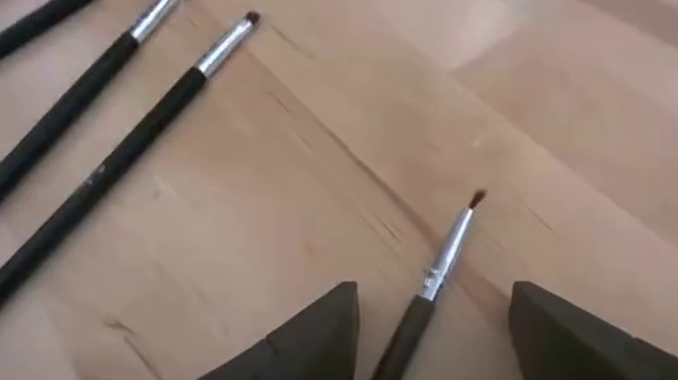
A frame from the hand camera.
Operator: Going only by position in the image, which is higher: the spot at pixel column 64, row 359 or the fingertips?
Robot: The fingertips.
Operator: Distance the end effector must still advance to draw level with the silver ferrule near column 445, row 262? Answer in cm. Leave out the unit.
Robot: 0.8
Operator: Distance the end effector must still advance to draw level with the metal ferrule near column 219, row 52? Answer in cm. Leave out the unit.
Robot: 6.4
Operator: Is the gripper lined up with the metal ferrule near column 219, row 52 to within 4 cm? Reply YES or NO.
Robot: NO.
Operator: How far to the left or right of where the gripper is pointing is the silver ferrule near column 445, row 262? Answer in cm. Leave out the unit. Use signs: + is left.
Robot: -0.2
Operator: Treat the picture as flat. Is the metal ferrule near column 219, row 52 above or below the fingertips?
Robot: Above.
